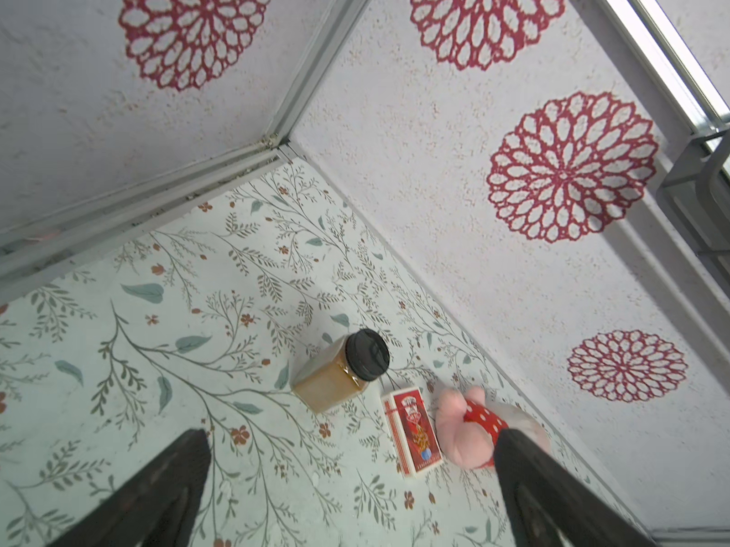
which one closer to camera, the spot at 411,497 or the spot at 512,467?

That would be the spot at 512,467.

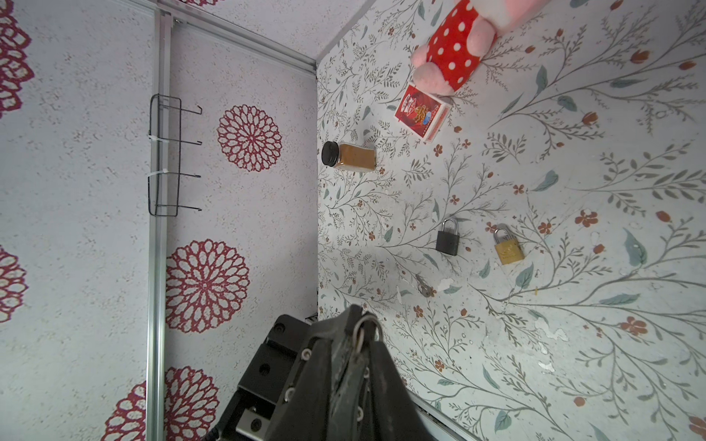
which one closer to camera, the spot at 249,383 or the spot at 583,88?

That would be the spot at 249,383.

